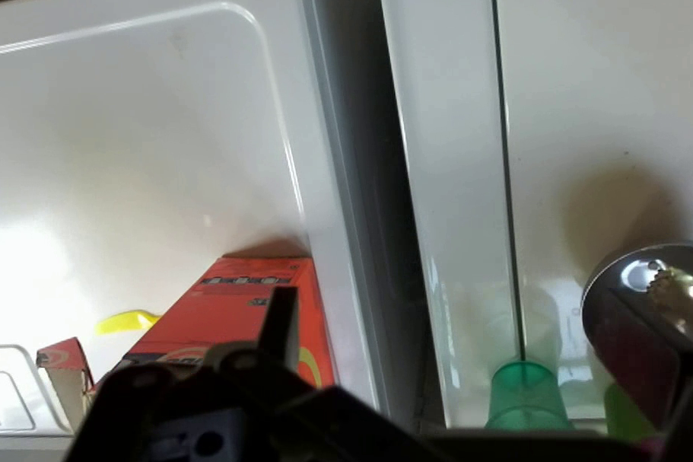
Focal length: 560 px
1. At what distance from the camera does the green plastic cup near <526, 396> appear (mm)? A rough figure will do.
524
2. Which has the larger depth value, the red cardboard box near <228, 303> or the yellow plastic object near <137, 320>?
yellow plastic object
